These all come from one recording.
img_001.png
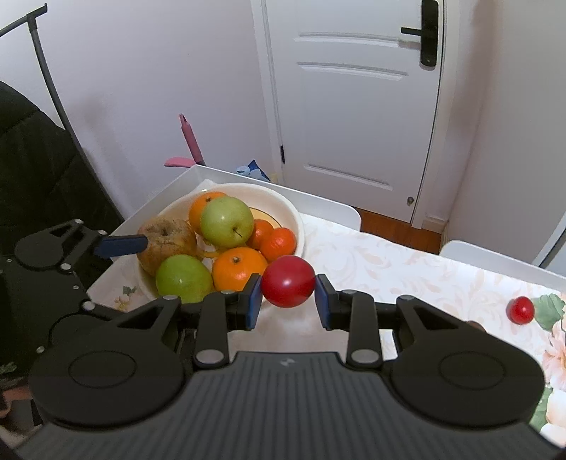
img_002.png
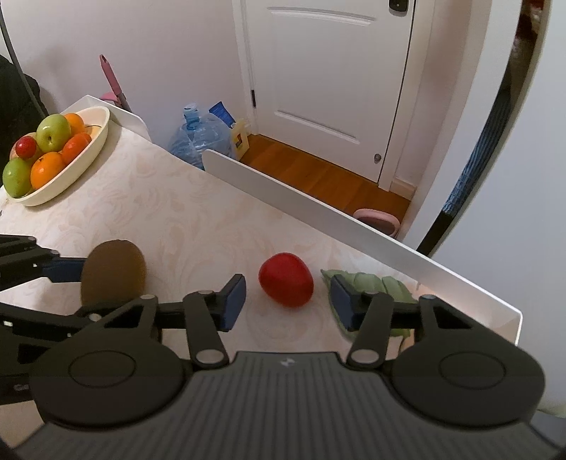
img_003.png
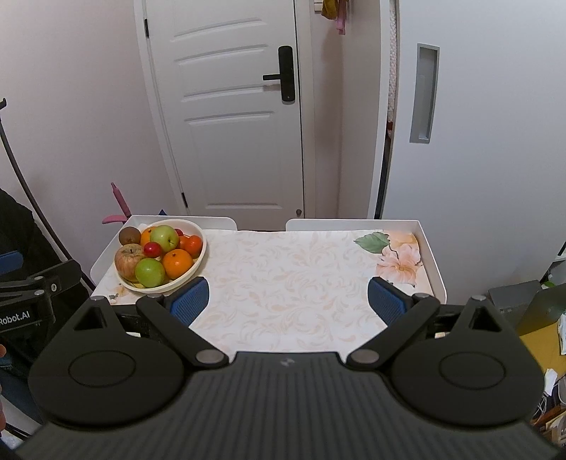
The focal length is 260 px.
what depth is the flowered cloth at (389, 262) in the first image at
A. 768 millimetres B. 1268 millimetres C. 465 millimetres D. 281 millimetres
D.
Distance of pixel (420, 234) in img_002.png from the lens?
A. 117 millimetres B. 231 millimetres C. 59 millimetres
B.
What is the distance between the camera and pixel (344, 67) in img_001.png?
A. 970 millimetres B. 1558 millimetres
A.
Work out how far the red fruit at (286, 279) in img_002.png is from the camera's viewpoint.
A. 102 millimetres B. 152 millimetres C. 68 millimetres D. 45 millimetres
B.
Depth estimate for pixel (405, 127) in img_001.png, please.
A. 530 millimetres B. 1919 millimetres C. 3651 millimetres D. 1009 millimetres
D.
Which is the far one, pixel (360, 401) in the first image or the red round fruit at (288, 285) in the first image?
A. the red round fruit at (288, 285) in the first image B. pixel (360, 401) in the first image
A.
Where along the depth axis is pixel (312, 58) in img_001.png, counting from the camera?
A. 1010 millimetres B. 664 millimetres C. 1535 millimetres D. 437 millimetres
A.
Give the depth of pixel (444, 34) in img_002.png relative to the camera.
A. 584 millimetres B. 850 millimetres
A.
